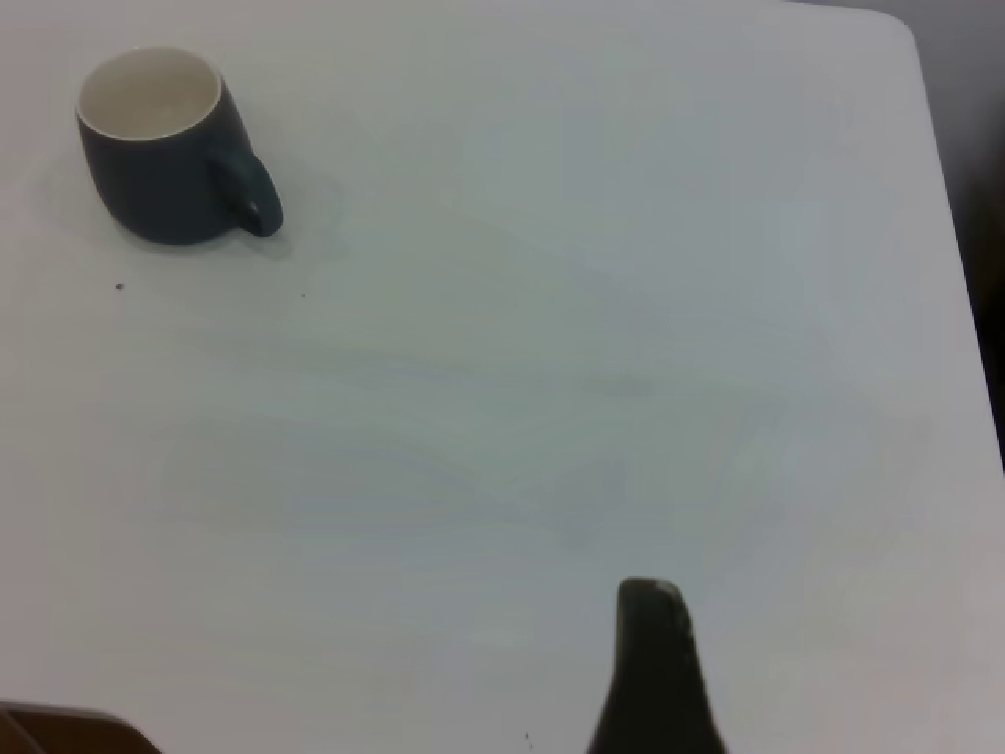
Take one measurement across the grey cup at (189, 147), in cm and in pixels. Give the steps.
Actual size ≈ 9.4 cm
Opposite edges: (97, 191), (242, 122)
Size in pixels = √((242 − 97)² + (191 − 122)²) = 161 px
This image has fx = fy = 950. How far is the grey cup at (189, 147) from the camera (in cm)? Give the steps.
Depth = focal length × actual size / size in pixels = 950 × 9.4 / 161 = 55.5 cm
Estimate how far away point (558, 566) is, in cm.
49.7
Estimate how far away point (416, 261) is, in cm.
59.9
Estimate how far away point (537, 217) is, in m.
0.62
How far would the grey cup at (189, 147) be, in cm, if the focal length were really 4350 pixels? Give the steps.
Depth = focal length × actual size / size in pixels = 4350 × 9.4 / 161 = 254.0 cm
